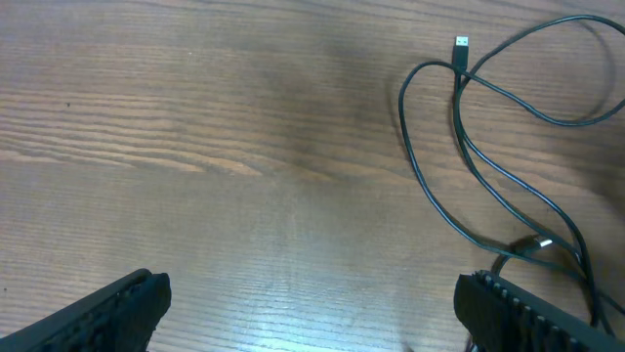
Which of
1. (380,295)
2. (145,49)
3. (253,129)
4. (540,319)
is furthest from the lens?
(145,49)

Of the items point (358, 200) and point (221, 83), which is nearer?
point (358, 200)

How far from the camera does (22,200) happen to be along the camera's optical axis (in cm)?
32.7

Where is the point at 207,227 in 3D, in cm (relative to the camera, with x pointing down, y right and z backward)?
(5.1, -10.7, -31.8)

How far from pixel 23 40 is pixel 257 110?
29.0 centimetres

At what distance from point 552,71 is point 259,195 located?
0.345 metres

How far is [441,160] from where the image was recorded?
327mm

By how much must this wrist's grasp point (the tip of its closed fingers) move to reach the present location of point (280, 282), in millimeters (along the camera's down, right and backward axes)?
(68, -32, -211)

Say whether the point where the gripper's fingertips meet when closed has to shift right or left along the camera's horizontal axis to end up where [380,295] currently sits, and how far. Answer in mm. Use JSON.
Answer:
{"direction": "right", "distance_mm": 64}

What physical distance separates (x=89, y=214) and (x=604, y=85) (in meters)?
0.563

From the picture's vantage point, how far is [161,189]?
1.071 feet

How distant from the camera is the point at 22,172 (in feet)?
1.092

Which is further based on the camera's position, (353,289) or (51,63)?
(51,63)

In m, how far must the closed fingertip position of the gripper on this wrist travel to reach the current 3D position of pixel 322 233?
0.221

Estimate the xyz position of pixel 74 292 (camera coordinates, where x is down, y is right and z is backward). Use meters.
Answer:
(0.114, -0.235, -0.308)

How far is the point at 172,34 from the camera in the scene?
0.363 m

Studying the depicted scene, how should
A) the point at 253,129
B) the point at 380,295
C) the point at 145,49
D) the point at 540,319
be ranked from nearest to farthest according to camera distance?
the point at 540,319 < the point at 380,295 < the point at 253,129 < the point at 145,49

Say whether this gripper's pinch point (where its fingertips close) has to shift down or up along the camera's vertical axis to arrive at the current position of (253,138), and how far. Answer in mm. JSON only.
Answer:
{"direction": "up", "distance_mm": 74}

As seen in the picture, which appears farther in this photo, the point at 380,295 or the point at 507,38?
the point at 507,38

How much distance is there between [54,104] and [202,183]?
0.195 m

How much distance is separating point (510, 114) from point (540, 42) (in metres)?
0.097

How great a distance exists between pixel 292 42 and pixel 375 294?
282 mm

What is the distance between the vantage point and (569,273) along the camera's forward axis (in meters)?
0.301

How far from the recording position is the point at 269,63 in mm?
353

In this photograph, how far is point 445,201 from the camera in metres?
0.319

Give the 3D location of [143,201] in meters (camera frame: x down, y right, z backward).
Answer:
(0.026, -0.176, -0.324)

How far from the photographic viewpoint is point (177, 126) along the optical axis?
0.340 metres
